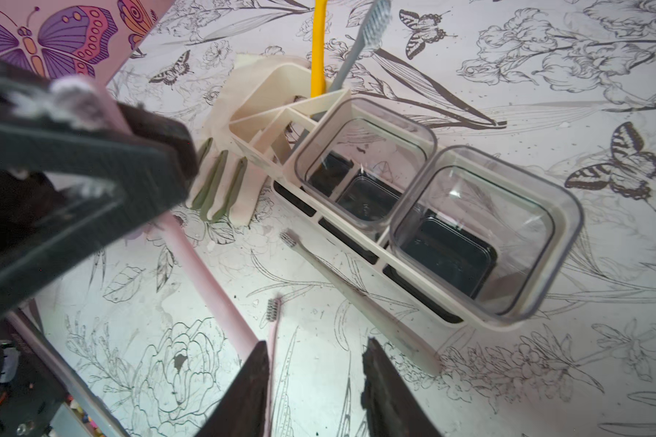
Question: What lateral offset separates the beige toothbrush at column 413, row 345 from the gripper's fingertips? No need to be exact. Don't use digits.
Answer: right by eight centimetres

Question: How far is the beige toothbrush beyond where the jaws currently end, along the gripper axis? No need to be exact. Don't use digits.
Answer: eight centimetres

